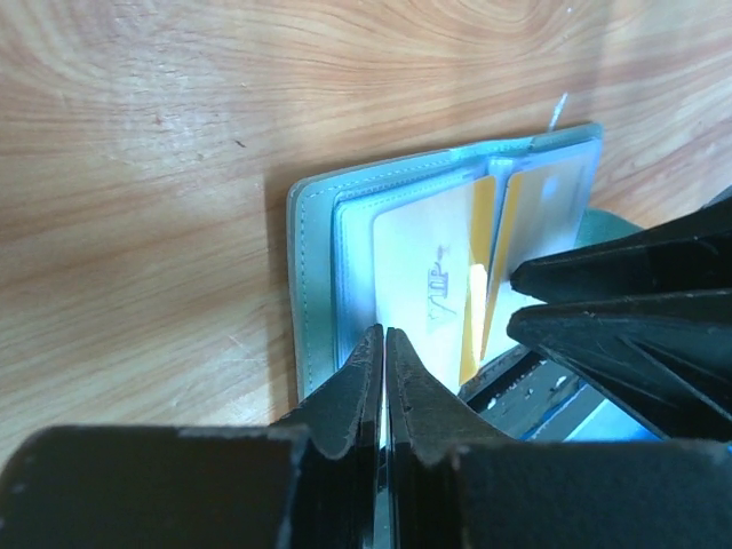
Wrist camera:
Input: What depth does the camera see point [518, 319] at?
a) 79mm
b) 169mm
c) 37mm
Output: b) 169mm
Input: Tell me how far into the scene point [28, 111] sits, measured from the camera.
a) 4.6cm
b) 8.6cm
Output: b) 8.6cm
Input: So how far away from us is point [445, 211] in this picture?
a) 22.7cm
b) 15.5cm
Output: b) 15.5cm
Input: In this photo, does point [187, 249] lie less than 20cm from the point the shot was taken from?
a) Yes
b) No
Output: a) Yes
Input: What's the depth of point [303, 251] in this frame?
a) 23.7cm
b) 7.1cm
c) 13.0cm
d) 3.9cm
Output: c) 13.0cm
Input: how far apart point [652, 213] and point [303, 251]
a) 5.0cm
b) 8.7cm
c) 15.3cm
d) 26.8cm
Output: d) 26.8cm
